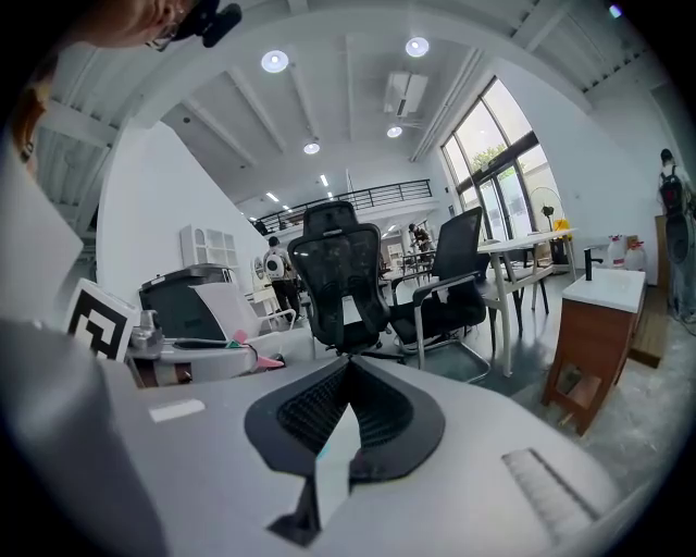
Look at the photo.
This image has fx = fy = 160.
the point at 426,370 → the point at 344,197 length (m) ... 5.74
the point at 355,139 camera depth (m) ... 4.92
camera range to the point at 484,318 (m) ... 0.69
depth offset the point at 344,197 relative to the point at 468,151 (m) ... 2.30
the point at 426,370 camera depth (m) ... 0.96
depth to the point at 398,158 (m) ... 5.10
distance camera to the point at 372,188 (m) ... 5.38
